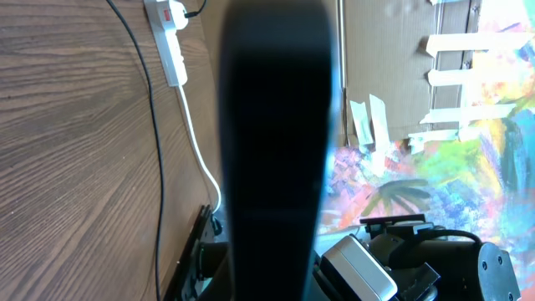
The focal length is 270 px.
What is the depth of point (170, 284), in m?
0.448
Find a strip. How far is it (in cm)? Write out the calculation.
Pixel: (359, 112)
Opposite edges: (357, 103), (366, 144)
Size in pixels = √((366 - 357)² + (144 - 103)²) = 42 px
Physical size ≈ 16.3 cm
Distance from the camera = focal length · physical size / size in pixels = 270 · 16.3 / 42 = 104.8 cm
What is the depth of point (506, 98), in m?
0.959
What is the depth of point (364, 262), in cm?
16.8
